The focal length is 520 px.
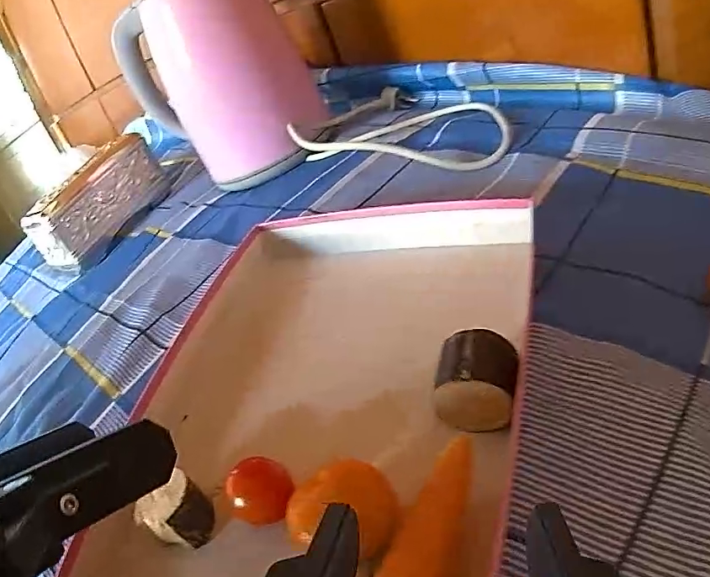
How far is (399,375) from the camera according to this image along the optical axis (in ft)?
0.802

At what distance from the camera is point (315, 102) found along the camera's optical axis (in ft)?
1.700

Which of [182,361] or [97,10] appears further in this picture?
[97,10]

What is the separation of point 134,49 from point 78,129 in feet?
3.081

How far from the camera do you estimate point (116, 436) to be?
120 millimetres

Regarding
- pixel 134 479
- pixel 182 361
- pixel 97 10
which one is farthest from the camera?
pixel 97 10

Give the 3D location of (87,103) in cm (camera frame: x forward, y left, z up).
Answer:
(112.5, 68.0, 48.3)

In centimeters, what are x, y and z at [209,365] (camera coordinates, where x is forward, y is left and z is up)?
(29.6, 8.6, -4.3)

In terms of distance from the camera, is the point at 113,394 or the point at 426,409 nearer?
the point at 426,409

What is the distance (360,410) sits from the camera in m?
0.236

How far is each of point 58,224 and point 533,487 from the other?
1.854ft

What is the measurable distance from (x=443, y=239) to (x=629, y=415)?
0.158 m

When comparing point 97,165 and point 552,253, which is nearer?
point 552,253

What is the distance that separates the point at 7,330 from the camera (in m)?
0.556

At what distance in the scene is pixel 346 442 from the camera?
22.5cm

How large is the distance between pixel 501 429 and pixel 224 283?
7.79 inches

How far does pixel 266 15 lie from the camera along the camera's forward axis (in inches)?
17.93

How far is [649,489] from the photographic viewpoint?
0.159m

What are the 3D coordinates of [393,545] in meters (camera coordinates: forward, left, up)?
(0.159, -0.011, -0.086)

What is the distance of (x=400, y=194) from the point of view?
1.291ft

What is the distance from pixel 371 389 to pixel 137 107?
100.0 cm

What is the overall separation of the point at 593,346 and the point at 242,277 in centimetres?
22.0

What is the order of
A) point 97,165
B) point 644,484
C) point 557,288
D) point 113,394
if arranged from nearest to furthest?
1. point 644,484
2. point 557,288
3. point 113,394
4. point 97,165
